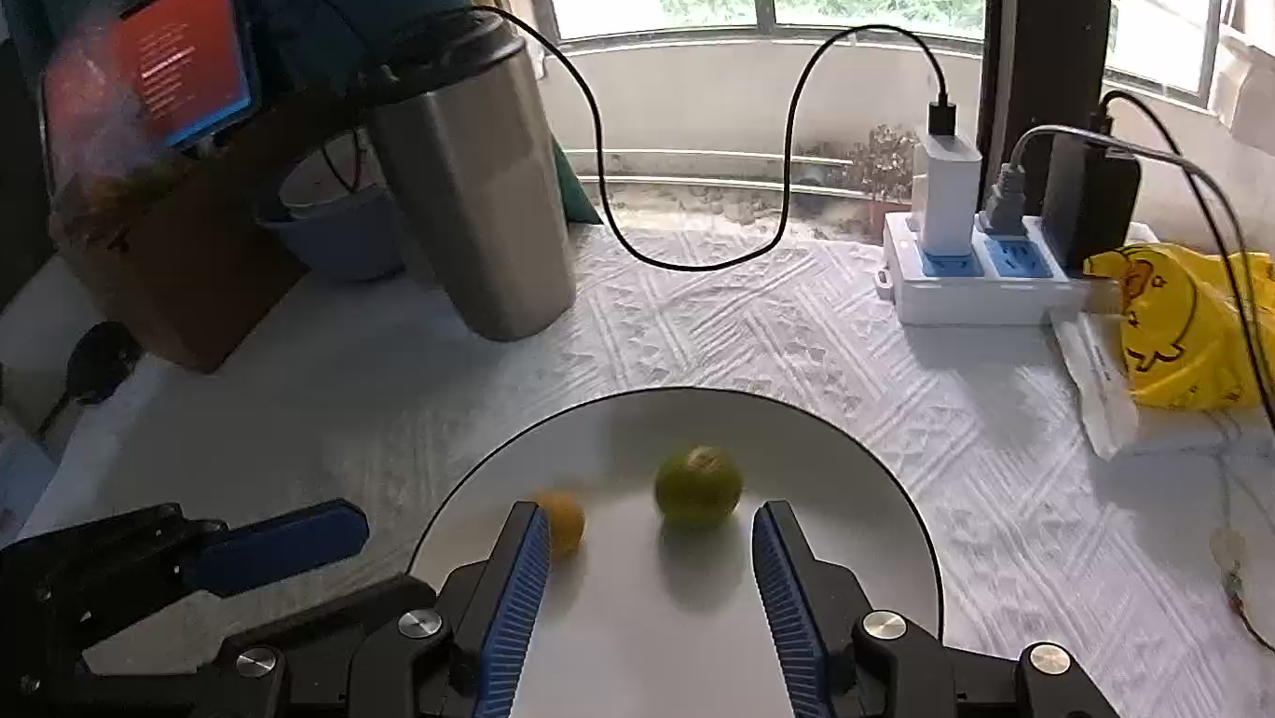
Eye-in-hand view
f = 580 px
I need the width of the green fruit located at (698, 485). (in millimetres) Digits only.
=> 33
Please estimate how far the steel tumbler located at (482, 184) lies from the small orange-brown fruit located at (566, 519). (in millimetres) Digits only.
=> 154
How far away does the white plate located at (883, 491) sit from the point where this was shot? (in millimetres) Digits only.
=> 183
